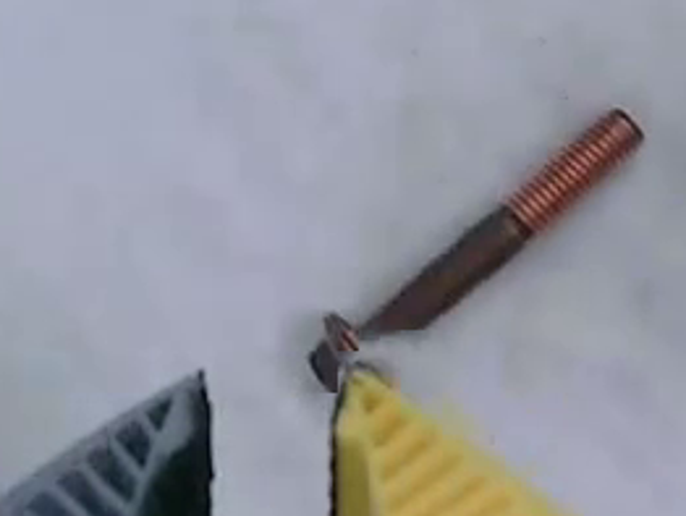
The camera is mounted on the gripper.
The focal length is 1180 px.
Which sits closer to the camera, the surface at column 396, row 472 or the surface at column 577, row 333, in this frame?
the surface at column 396, row 472

Compute the depth of the surface at column 391, row 339 in camera coordinates.
approx. 9.3 inches

whats closer to the camera the surface at column 598, row 174 or the surface at column 145, row 485
the surface at column 145, row 485

